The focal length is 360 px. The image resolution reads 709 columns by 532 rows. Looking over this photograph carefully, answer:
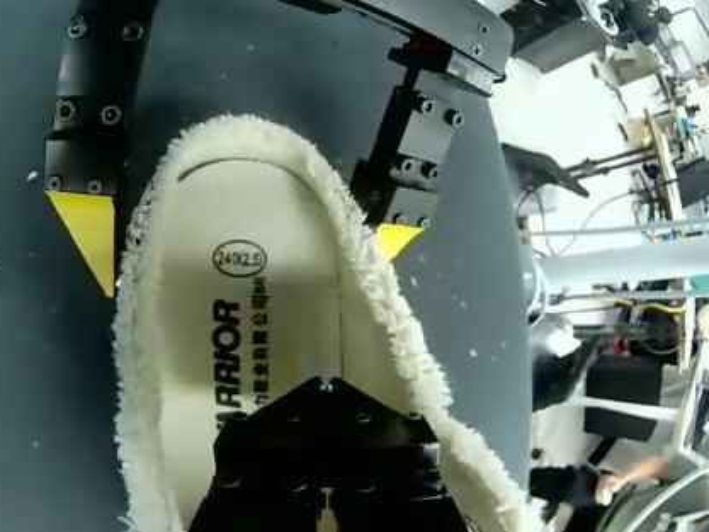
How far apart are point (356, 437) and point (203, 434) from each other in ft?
0.182

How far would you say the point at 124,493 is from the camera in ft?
0.321

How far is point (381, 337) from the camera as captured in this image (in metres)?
0.101

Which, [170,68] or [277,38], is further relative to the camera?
[277,38]

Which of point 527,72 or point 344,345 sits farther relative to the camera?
point 527,72

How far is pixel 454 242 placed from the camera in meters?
0.199

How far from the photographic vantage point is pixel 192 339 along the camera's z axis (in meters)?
0.103

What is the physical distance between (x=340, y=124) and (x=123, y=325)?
0.435 feet

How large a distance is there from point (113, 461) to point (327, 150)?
0.532ft

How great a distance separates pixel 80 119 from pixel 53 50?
0.302 feet

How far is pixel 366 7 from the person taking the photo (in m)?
0.073

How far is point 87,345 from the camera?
0.100 m

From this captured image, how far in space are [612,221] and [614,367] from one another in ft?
2.912

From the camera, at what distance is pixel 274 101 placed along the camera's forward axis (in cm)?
14.8

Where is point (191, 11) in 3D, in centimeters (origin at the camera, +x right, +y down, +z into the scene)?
(-7.6, -12.3, 12.8)

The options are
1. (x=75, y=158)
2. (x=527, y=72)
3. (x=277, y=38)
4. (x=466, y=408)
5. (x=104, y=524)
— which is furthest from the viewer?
(x=527, y=72)

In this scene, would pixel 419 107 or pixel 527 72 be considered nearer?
pixel 419 107

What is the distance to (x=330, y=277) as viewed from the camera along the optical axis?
12.0 cm

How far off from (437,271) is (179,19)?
184mm

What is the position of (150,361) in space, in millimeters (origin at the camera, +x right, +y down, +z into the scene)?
(-55, 26, 84)

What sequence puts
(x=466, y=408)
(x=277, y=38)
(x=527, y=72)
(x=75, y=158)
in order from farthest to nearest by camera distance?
(x=527, y=72), (x=466, y=408), (x=277, y=38), (x=75, y=158)

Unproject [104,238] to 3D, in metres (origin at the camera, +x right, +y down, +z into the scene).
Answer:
(-0.066, -0.007, 0.078)

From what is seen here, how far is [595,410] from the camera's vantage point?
1.629m
